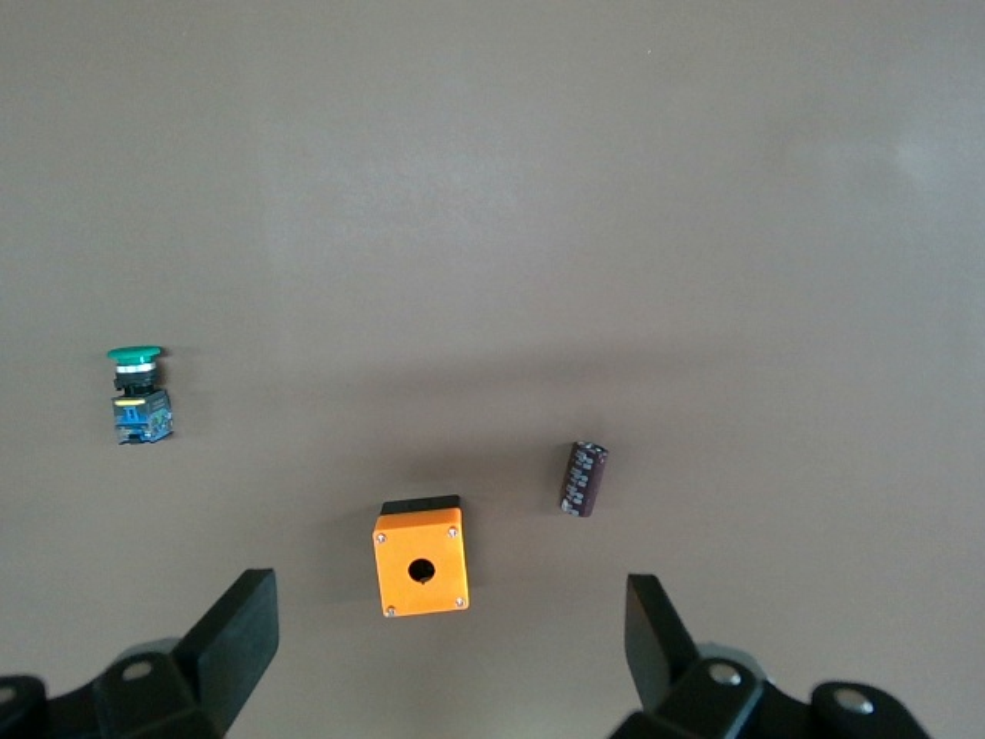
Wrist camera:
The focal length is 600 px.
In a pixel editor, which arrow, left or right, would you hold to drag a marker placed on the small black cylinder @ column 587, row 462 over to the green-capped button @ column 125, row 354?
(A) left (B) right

A

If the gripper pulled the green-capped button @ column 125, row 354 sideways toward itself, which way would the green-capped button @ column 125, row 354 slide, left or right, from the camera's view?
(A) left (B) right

B

